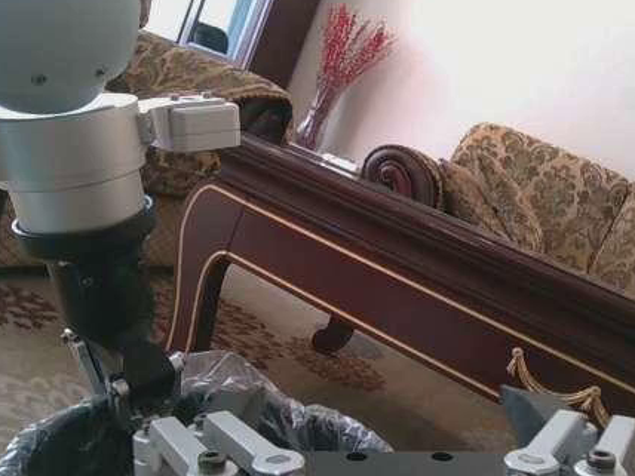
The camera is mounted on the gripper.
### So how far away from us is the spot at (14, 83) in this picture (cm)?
25.9

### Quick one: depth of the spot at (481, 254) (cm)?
79.3

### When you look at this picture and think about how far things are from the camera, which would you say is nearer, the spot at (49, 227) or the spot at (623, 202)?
spot at (49, 227)

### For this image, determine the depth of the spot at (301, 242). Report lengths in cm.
94.5

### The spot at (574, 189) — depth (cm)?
240.3

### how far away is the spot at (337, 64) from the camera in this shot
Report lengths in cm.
306.8

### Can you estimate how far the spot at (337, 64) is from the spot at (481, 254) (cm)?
245.8

